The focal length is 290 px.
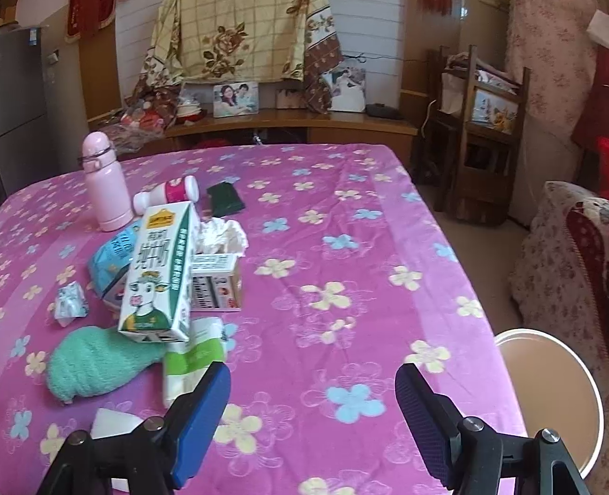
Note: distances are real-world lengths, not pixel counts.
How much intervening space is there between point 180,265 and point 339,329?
15.0cm

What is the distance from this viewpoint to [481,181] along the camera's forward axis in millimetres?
1207

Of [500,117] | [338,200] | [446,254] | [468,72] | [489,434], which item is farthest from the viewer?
[500,117]

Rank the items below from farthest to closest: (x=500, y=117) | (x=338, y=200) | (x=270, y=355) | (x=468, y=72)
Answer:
(x=500, y=117), (x=468, y=72), (x=338, y=200), (x=270, y=355)

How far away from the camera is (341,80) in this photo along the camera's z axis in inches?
57.72

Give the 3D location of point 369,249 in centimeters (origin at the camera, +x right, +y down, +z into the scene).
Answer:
(8.0, 0.2, 35.5)

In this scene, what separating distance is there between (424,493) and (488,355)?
0.149 meters

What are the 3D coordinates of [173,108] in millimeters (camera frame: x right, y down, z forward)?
(-713, -792, 1351)

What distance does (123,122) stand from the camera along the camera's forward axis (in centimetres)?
129.0

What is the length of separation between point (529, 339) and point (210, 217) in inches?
21.14

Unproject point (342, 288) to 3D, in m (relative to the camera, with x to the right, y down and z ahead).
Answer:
(0.040, 0.043, 0.299)

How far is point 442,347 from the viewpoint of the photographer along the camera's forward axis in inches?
9.20

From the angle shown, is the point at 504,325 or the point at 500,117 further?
the point at 500,117

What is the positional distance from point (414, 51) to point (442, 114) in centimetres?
46.2

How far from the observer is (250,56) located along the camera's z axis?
1.311 meters

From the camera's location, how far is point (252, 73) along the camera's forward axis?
1.380m

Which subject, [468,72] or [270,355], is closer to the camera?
[270,355]

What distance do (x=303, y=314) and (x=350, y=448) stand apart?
134 millimetres

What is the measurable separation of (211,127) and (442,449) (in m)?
1.554

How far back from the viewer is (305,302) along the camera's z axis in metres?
0.281

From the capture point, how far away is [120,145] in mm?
1269

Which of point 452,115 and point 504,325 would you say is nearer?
point 504,325

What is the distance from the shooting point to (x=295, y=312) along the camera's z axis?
0.889ft
